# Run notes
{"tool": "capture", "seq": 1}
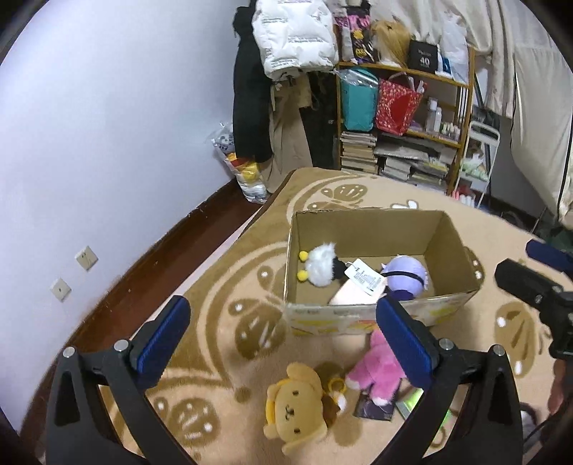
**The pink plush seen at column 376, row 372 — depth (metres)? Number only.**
0.191

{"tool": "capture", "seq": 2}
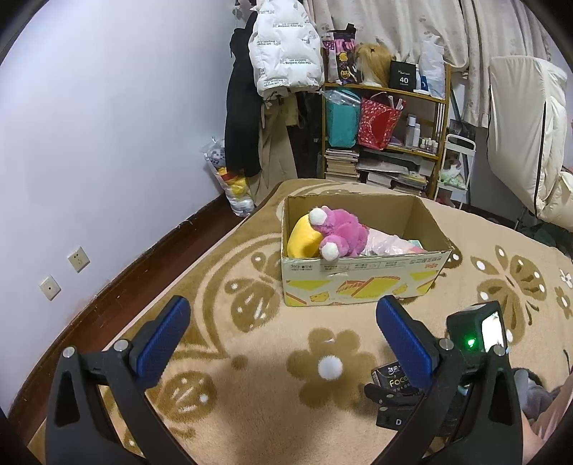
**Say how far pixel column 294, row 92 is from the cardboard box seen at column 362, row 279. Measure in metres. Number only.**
1.114

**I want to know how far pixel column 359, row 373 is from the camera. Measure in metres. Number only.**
0.229

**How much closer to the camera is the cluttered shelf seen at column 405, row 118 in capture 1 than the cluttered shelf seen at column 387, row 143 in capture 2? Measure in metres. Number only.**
0.187

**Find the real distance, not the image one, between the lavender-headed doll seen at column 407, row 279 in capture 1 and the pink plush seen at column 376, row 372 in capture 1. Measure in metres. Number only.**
0.140

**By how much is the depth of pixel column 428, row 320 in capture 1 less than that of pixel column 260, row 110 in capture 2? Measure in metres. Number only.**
0.743

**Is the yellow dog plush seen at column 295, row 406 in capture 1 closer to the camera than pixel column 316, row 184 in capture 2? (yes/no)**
yes

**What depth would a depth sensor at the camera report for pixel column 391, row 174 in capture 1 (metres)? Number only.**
1.084

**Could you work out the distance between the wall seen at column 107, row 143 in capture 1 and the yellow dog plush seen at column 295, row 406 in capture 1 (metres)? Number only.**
1.006

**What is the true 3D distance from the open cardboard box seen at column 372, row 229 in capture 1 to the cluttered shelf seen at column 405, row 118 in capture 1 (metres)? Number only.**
0.831

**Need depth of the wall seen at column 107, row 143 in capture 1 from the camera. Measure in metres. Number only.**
0.623

